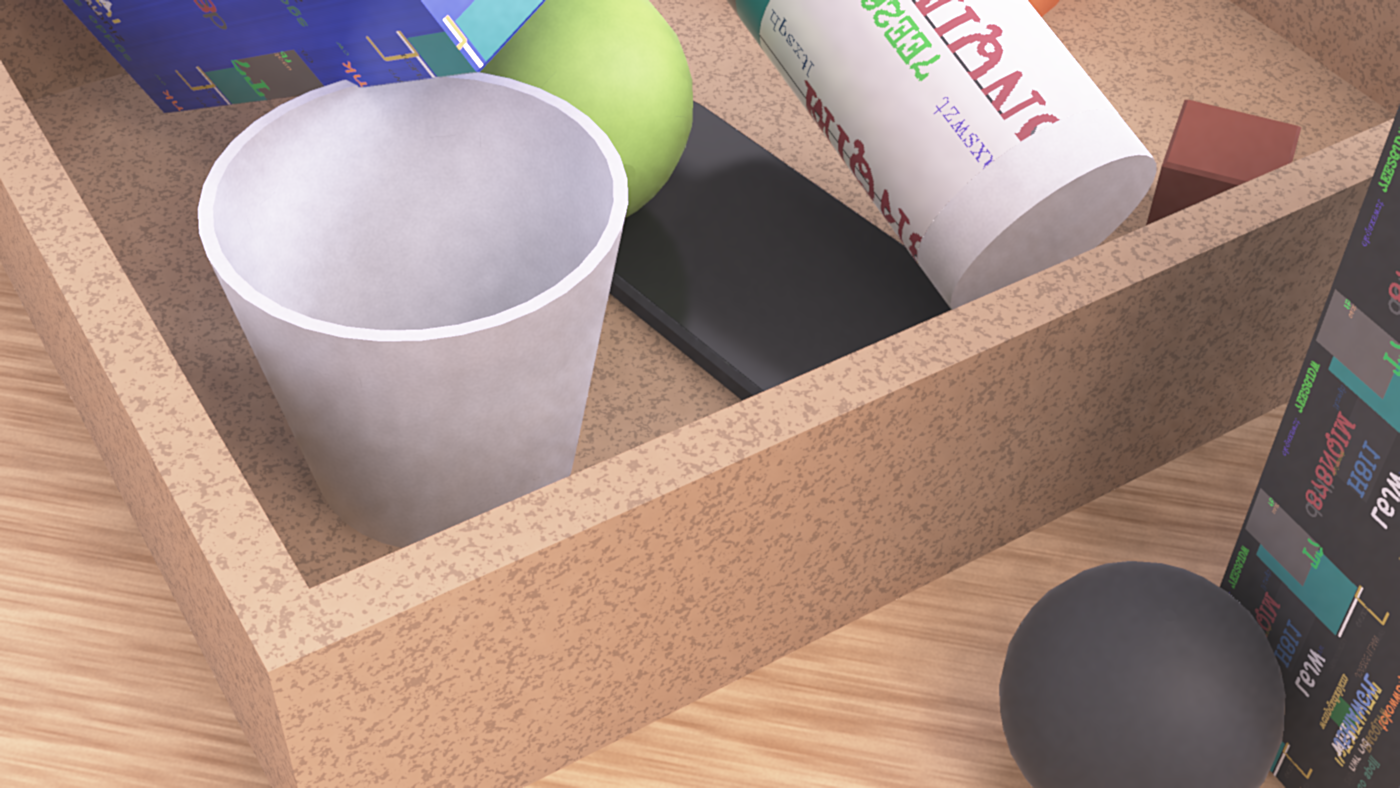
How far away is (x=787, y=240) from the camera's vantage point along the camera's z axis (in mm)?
488

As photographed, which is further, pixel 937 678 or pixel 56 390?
pixel 56 390

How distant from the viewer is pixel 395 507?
0.404 m

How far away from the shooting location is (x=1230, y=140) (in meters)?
0.484

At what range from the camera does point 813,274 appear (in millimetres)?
478

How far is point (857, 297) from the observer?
47.2 centimetres

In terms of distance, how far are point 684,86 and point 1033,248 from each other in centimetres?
9.9

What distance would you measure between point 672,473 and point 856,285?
14.9 cm

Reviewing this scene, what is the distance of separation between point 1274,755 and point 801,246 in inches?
7.72

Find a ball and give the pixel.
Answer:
(1141, 684)

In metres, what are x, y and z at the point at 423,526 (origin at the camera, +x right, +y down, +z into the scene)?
(-0.064, 0.031, 0.409)

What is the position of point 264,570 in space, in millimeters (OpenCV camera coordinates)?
(-79, 32, 323)

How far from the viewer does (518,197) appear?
0.426 meters

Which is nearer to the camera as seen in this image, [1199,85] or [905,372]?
[905,372]

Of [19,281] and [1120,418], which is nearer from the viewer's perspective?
[1120,418]

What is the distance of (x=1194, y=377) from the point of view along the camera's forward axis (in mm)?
426

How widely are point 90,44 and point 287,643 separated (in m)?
0.292

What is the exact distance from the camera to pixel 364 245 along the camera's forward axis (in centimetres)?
43.2
